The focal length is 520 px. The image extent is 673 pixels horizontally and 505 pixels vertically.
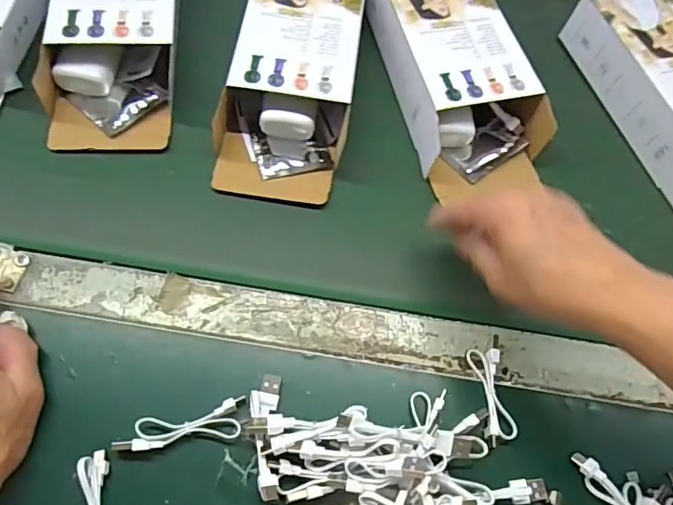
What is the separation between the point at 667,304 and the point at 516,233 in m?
0.083

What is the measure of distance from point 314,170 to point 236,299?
129 millimetres

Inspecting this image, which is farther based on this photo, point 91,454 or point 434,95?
point 434,95

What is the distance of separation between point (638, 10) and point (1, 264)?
58.1cm

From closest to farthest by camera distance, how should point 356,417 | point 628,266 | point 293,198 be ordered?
point 628,266, point 356,417, point 293,198

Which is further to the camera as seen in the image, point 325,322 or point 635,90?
point 635,90

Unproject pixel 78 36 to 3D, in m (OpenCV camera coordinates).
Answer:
(-0.200, -0.167, 0.408)

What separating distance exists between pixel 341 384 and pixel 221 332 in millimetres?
92

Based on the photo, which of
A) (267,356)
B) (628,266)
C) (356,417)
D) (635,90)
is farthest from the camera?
(635,90)

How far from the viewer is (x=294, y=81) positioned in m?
0.413

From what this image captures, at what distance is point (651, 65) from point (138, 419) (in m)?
0.495

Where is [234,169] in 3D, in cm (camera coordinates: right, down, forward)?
(-8.3, -6.7, 42.8)

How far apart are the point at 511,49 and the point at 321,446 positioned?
0.359 metres

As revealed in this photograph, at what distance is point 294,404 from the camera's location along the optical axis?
34.1cm

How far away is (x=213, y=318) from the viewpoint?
371mm

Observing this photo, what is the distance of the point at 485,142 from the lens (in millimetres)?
474

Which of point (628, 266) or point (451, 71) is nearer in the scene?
point (628, 266)

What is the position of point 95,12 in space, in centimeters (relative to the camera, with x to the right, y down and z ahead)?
(-19.3, -19.1, 42.2)

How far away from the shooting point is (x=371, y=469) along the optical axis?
0.994 feet

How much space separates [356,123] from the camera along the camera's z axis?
46.3 centimetres

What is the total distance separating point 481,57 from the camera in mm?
445

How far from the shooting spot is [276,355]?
13.93 inches

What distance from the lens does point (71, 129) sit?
0.430m
